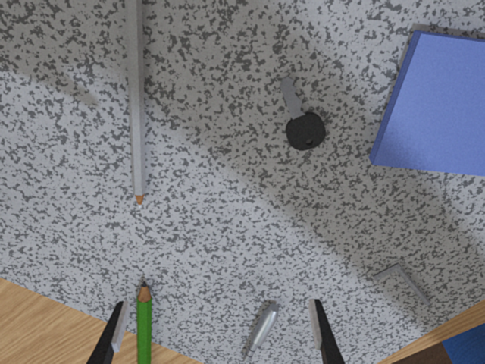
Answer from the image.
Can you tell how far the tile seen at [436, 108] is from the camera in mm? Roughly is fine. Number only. 201
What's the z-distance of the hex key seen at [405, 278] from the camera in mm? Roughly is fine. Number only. 277
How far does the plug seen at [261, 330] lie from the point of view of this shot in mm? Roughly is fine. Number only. 294
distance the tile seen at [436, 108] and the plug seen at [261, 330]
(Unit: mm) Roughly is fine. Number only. 196
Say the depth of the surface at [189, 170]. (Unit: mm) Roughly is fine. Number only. 227
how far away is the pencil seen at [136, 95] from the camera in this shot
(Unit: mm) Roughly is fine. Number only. 193
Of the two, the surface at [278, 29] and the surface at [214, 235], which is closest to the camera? surface at [278, 29]
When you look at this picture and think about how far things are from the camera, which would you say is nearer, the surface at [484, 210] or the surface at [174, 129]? surface at [174, 129]
